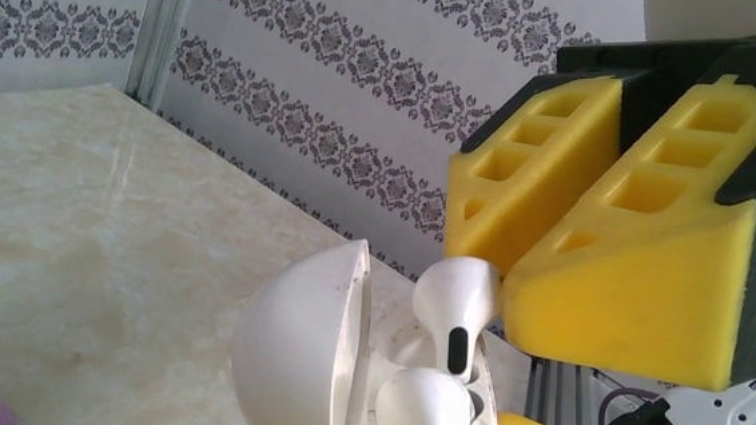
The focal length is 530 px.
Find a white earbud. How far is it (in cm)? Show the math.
Position in the image: (456, 297)
Opposite edges: (414, 295), (485, 325)
Apparent span = √((485 − 414)² + (325 − 295)²) = 77 px
Real span ≈ 1.2 cm
Distance = focal length × real span ÷ apparent span = 530 × 1.2 ÷ 77 = 8.3 cm
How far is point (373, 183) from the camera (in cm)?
76.8
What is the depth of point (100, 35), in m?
0.694
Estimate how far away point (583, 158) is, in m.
0.116
